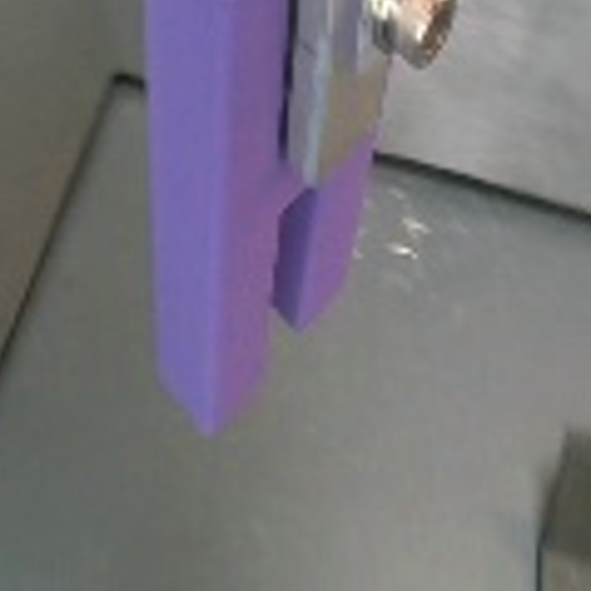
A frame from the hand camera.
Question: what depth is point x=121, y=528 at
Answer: 13.0 inches

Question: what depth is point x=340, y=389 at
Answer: 14.6 inches

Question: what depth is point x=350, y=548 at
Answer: 13.3 inches

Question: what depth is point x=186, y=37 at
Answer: 5.1 inches

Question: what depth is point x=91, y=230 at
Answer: 15.5 inches

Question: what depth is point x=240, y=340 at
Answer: 7.3 inches

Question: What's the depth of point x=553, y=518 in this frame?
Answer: 13.3 inches

